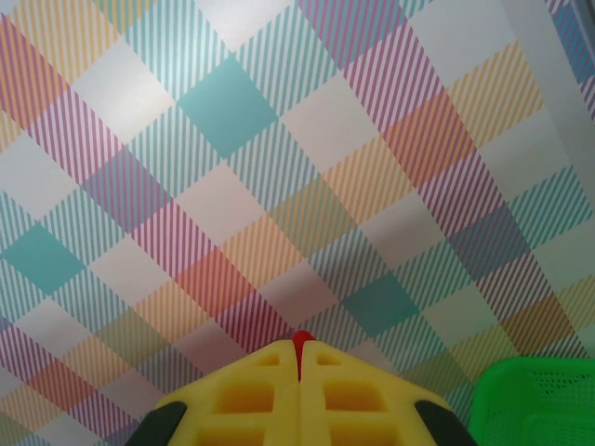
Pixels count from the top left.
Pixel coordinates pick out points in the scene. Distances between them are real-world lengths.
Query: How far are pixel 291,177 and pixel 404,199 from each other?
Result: The distance is about 15.1 centimeters.
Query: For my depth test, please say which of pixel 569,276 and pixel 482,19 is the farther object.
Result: Pixel 569,276 sits farther back.
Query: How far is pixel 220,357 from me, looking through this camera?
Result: I'd estimate 58.7 centimeters.
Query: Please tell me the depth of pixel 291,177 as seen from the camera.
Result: Depth: 46.6 centimeters.
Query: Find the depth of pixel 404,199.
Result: About 47.7 centimeters.
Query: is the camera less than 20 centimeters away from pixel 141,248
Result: no
